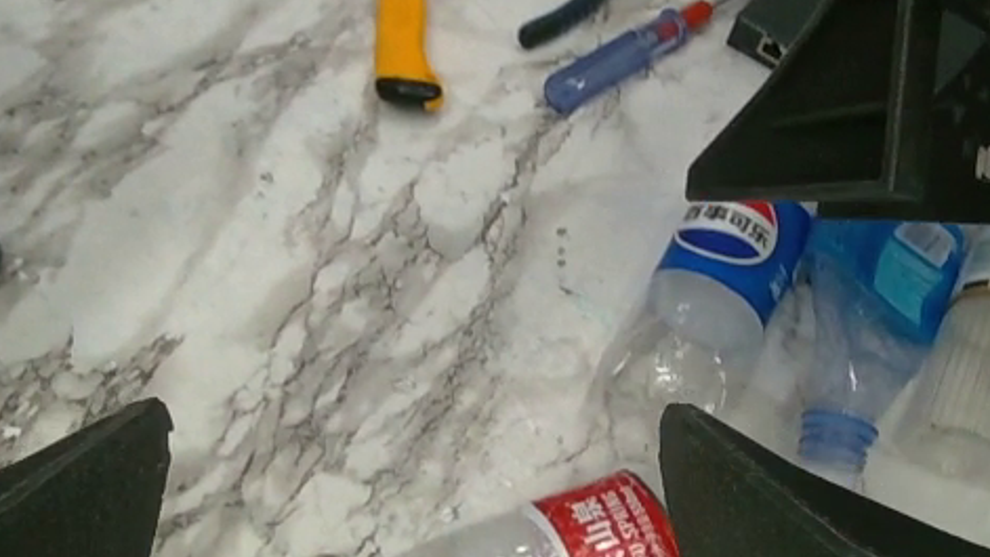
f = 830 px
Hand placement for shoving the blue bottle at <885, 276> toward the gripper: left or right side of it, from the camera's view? right
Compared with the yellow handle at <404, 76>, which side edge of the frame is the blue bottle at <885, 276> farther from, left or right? left
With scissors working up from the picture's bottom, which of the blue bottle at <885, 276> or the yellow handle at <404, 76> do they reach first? the blue bottle
